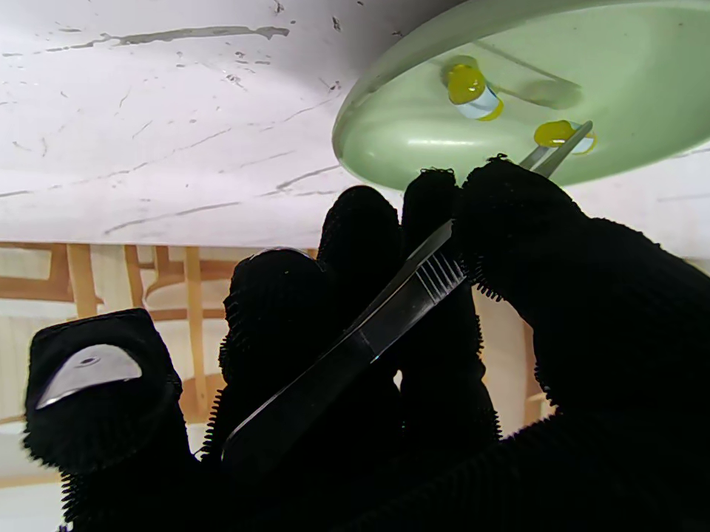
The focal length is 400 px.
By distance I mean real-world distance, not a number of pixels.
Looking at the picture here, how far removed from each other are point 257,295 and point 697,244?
442 mm

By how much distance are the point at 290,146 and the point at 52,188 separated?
4.84 inches

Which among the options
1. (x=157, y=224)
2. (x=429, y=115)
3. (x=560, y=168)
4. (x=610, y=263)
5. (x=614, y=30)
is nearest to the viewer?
(x=610, y=263)

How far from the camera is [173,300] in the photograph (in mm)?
401

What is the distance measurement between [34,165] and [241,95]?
0.352 feet

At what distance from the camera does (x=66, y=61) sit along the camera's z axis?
0.102 meters

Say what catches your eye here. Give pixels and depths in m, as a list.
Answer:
- tweezers (375, 335): 0.095 m
- yellow pill (555, 134): 0.119 m

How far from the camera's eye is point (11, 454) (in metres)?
0.380

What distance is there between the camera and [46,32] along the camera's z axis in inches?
3.60

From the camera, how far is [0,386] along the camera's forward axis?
376 mm

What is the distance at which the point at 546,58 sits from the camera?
0.096 meters

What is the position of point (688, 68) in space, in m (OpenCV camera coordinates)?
(0.075, -0.044, 0.088)

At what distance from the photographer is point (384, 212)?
108 mm

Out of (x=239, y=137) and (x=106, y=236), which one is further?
(x=106, y=236)

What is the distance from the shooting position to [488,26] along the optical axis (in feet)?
0.208

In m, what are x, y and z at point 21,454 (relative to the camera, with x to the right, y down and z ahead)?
(-0.316, 0.178, 0.382)

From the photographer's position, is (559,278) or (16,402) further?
(16,402)

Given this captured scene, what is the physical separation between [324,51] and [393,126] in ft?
0.091
